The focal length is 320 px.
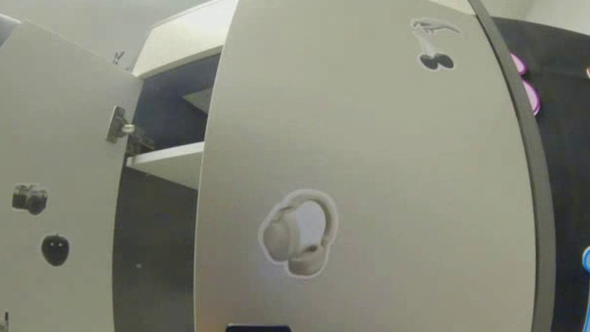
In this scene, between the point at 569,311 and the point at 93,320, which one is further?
the point at 569,311

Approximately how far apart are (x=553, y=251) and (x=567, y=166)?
44.9 cm

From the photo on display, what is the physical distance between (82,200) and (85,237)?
54 mm

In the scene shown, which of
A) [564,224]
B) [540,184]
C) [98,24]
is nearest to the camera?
[540,184]

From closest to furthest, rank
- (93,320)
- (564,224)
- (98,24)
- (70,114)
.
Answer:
(93,320) → (70,114) → (564,224) → (98,24)

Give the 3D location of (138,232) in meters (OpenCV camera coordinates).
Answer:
(-0.237, 0.103, 0.426)

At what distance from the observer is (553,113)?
51.0 centimetres

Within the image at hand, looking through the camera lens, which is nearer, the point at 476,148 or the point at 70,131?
the point at 476,148

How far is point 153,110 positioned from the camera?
0.49 metres

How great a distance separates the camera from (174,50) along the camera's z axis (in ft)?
1.48

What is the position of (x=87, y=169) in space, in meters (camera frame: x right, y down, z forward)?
(-0.270, -0.010, 0.352)

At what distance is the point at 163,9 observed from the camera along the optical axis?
1324 mm

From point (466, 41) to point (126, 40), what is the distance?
1315 mm

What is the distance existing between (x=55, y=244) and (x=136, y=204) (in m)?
0.16

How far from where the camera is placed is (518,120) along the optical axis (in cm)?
23.2

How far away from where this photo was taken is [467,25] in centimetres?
27.5

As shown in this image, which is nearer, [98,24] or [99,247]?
[99,247]

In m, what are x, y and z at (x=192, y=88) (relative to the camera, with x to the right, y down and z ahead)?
(-0.172, -0.155, 0.509)

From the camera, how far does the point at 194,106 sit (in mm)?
595

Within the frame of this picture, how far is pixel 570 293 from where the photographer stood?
387mm

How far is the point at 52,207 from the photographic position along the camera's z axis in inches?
11.50

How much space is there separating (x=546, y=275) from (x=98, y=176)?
0.51 m

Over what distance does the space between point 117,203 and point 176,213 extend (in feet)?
0.45
